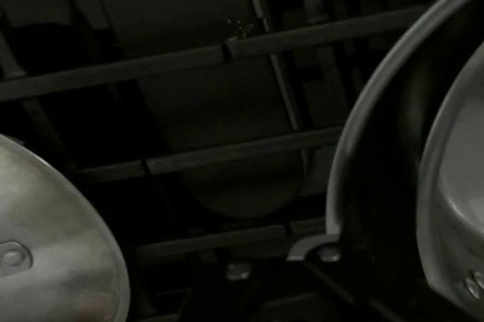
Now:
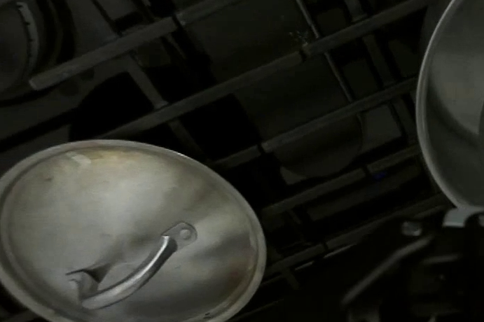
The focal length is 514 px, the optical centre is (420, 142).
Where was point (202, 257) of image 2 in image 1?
[36, 292]
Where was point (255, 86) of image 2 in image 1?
[157, 80]
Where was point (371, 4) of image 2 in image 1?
[340, 6]
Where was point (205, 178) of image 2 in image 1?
[57, 188]
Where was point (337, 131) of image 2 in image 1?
[262, 167]
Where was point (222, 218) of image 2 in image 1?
[73, 245]
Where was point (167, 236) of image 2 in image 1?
out of view
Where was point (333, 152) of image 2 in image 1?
[250, 192]
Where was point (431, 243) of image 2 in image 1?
on the gripper
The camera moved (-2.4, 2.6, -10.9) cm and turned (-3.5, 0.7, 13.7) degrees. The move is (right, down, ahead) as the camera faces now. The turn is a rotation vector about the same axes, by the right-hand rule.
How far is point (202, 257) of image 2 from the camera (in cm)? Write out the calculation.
Same point in image 1: (36, 292)
Lens distortion: small
Without the rotation = (36, 292) rotated by (3.5, -0.7, -13.7) degrees = (77, 346)
Shift in x = 77 - 202 = -125 px
Pixels from centre = 77 - 420 = -343 px
Depth = (focal length × move right - pixels from centre × move ahead) / shift = (514 × (-2.4) - (-343) × (-10.9)) / (-125) = (-1233.6 - 3738.7) / (-125) = -4972.3 / (-125) = 39.8 cm
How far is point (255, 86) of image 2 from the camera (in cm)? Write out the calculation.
Same point in image 1: (157, 80)
Lens distortion: small
Without the rotation = (157, 80) rotated by (3.5, -0.7, -13.7) degrees = (137, 114)
Shift in x = 137 - 255 = -118 px
Pixels from centre = 137 - 420 = -283 px
Depth = (focal length × move right - pixels from centre × move ahead) / shift = (514 × (-2.4) - (-283) × (-10.9)) / (-118) = (-1233.6 - 3084.7) / (-118) = -4318.3 / (-118) = 36.6 cm
